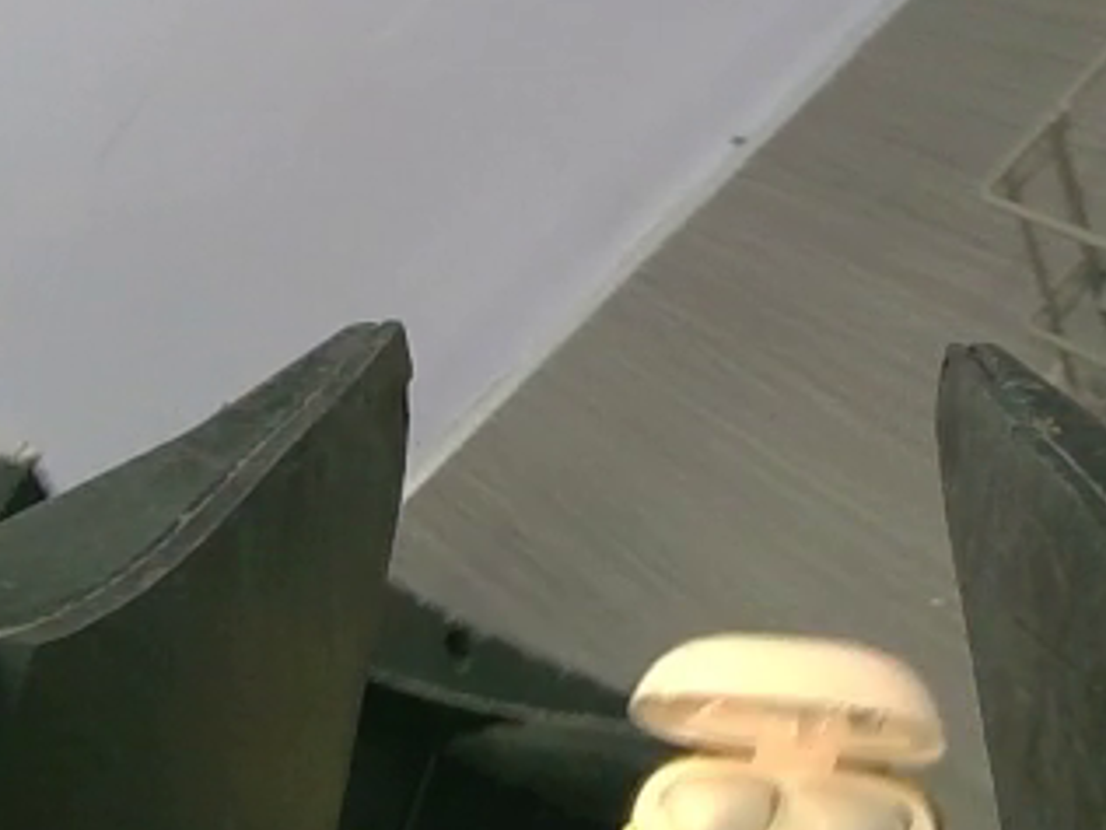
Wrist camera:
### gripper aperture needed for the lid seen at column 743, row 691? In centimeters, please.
1.8 cm

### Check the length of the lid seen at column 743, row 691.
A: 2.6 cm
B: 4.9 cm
B

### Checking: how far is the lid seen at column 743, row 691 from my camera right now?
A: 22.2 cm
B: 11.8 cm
A

